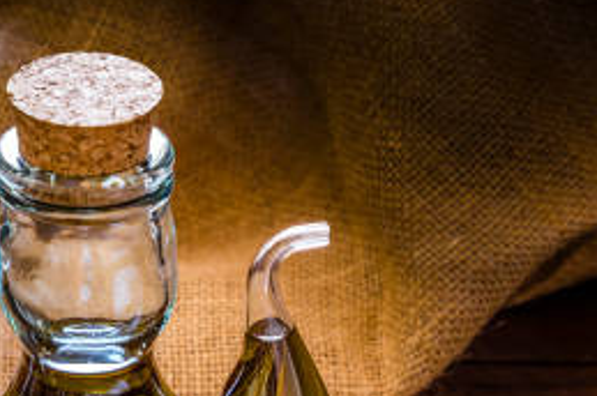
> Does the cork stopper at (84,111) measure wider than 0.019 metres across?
yes
